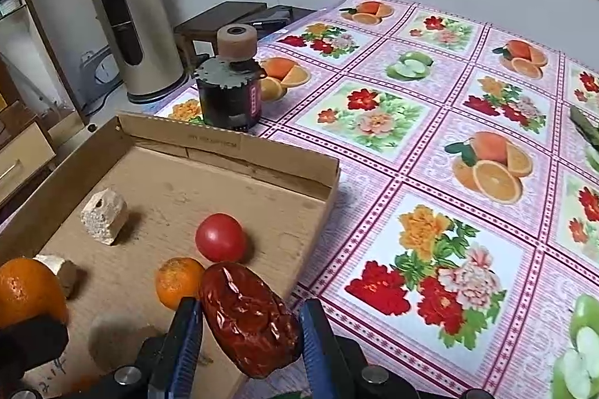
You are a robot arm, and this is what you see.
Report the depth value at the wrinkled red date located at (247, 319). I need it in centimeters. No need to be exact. 11 cm
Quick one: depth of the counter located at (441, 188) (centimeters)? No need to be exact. 24 cm
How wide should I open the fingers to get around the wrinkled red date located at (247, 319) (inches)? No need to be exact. 1 in
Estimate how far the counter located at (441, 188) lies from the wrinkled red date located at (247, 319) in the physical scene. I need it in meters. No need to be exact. 0.21 m
